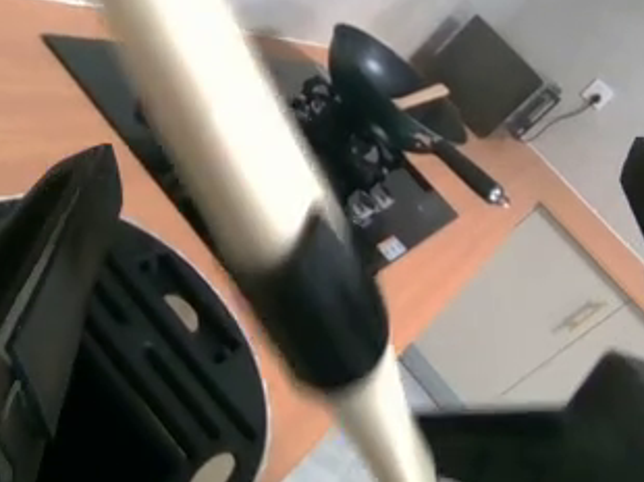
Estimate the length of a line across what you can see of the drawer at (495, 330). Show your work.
Physical span: about 60.8 cm
Opposite edges: (443, 377), (583, 253)
Span in the image = sqrt((583 - 443)^2 + (377 - 253)^2) = 187 px
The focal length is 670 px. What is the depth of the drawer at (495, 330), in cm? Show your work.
Depth = focal length * physical span / span in the image = 670 * 60.8 / 187 = 217.8 cm
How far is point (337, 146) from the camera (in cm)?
104.3
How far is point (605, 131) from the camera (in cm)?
210.5
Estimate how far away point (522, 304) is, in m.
2.096
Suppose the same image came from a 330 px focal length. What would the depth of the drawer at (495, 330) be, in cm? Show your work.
Depth = focal length * physical span / span in the image = 330 * 60.8 / 187 = 107.3 cm
